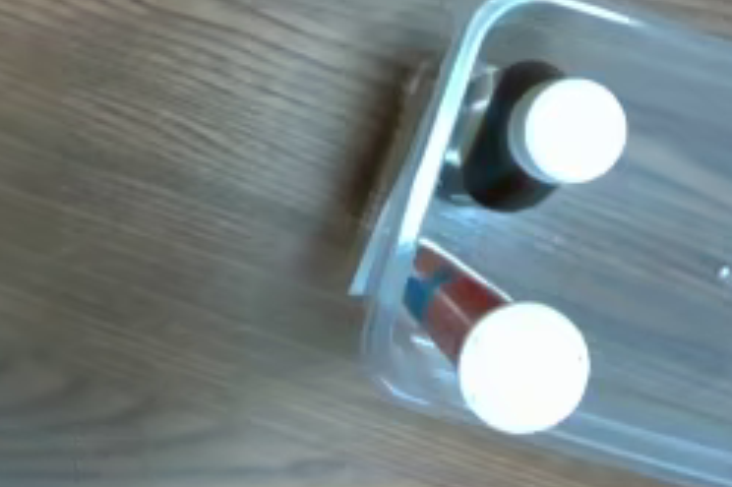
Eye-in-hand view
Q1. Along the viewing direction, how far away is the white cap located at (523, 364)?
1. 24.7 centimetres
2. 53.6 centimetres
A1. 1

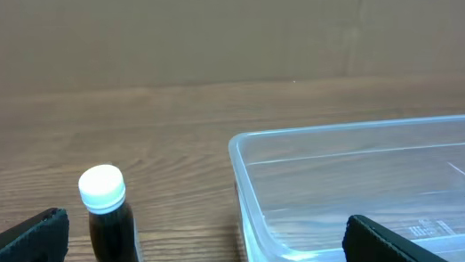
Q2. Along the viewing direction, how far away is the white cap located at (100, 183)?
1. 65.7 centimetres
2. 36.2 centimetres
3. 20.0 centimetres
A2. 3

